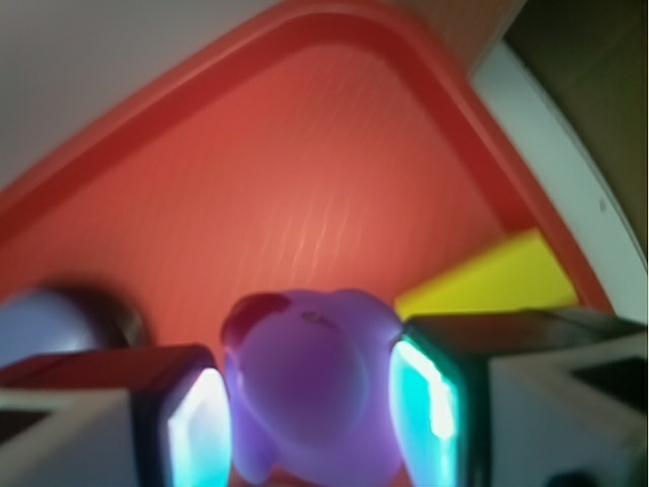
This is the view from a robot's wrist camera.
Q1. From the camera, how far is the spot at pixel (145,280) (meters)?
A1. 0.168 meters

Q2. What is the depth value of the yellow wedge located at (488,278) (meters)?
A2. 0.133 meters

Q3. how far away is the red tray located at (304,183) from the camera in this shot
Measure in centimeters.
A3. 16.5 centimeters

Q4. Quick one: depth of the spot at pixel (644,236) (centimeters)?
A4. 14.7 centimeters

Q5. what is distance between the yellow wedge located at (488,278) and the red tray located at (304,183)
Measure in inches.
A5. 3.6 inches

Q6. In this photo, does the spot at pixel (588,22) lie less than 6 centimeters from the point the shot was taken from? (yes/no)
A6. no

